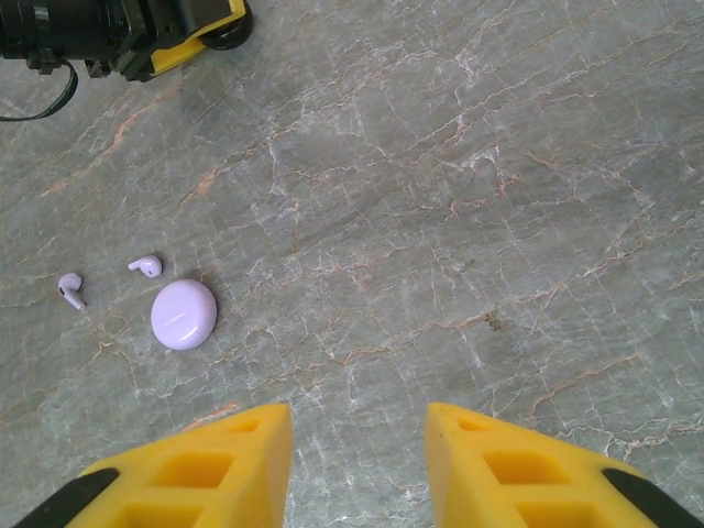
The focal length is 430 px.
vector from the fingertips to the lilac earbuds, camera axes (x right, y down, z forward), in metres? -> [-0.159, -0.031, 0.231]
